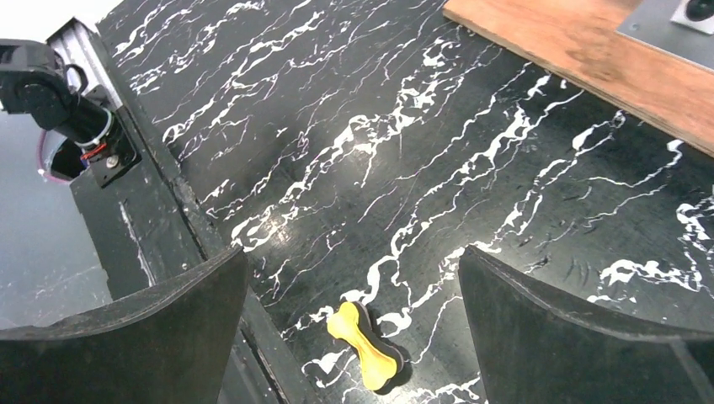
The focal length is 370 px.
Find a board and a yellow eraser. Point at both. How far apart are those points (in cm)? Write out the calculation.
Board: at (558, 31), depth ~ 37.2 cm
Yellow eraser: at (348, 323), depth ~ 31.4 cm
Gap across the image ~ 35.4 cm
Depth gap = 37.2 - 31.4 = 5.8 cm
Total distance = sqrt(gap across the image**2 + depth gap**2) = sqrt(35.4**2 + 5.8**2) = 35.9 cm
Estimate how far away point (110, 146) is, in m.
0.527
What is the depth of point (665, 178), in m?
0.307
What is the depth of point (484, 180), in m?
0.352
